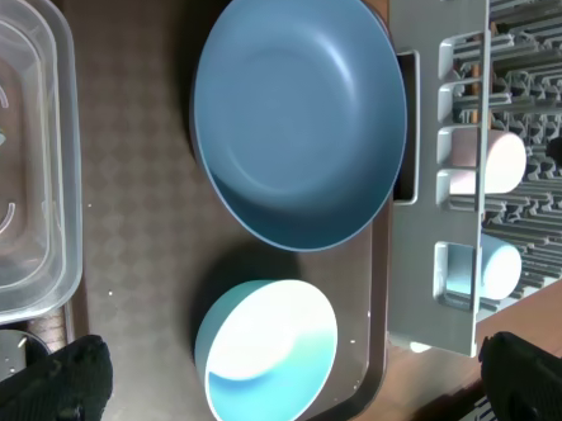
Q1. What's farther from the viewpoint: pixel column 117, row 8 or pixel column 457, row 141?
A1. Pixel column 457, row 141

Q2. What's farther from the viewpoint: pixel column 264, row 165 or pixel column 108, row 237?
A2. Pixel column 264, row 165

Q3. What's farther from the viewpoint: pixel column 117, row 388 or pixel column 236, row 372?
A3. Pixel column 236, row 372

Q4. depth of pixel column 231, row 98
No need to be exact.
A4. 31 cm

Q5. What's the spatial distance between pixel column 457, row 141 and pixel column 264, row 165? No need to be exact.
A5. 18 cm

